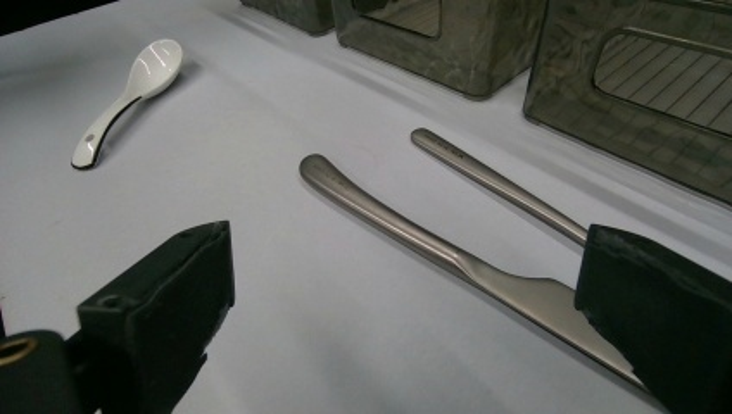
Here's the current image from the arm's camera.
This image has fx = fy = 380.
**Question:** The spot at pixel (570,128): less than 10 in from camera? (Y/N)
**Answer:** Y

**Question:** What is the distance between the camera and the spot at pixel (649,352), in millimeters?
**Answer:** 67 mm

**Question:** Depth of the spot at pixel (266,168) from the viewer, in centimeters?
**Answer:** 21.9 cm

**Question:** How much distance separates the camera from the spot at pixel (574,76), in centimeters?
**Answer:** 18.6 cm

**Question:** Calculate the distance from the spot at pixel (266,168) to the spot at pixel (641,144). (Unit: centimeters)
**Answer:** 19.5 cm

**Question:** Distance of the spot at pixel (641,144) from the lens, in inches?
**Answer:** 7.1 in

